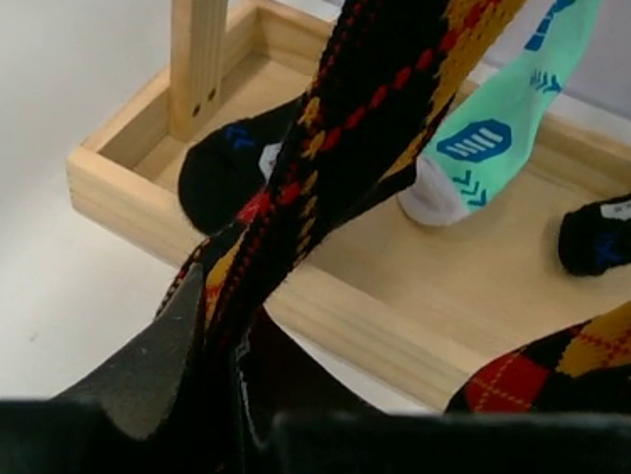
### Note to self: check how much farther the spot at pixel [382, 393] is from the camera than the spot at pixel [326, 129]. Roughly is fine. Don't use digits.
twelve inches

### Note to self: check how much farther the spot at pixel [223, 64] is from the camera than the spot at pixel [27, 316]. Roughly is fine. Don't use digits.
five inches

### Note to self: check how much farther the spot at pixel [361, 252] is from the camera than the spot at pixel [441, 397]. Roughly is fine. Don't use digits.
three inches

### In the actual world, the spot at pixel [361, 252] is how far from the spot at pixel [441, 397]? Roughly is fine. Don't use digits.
four inches

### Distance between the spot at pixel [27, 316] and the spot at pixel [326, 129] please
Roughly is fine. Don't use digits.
fourteen inches

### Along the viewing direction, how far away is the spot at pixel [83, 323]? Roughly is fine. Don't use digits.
fifteen inches

